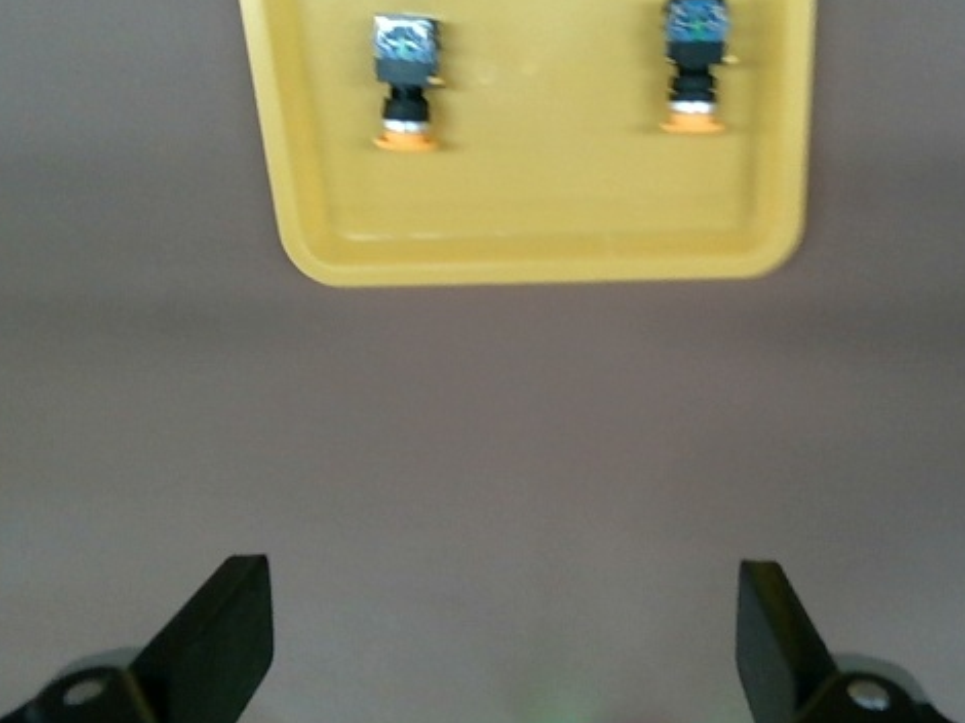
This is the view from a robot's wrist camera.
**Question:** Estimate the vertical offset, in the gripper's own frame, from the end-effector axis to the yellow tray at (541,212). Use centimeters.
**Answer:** 7 centimeters up

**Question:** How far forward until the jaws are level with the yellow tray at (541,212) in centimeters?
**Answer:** 38 centimeters

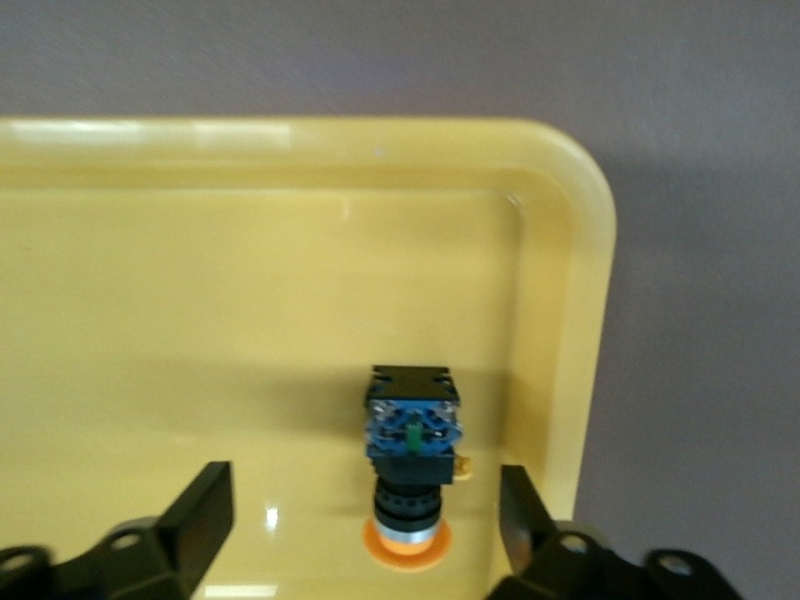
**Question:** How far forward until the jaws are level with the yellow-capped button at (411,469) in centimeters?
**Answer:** 2 centimeters

